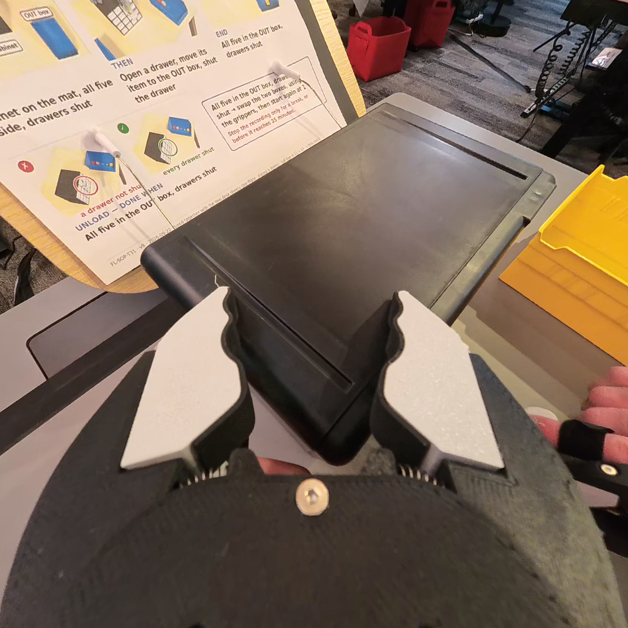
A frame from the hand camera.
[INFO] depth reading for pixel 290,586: 39 mm.
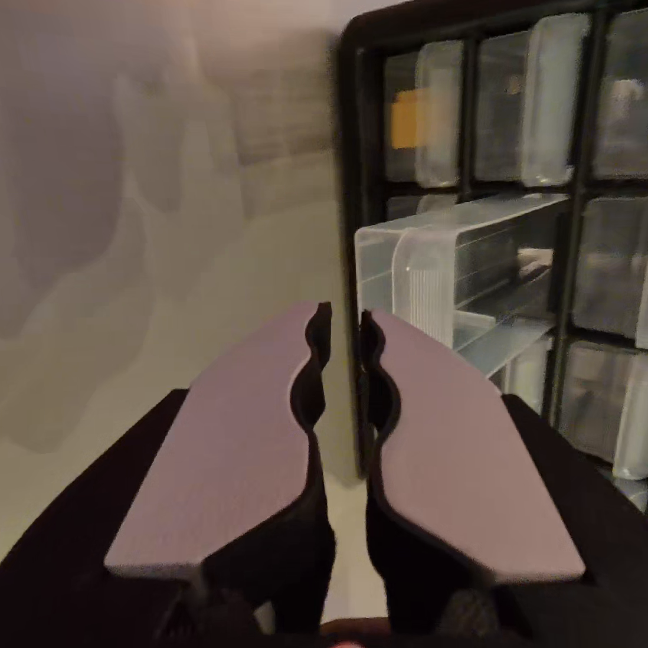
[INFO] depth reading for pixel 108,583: 61 mm.
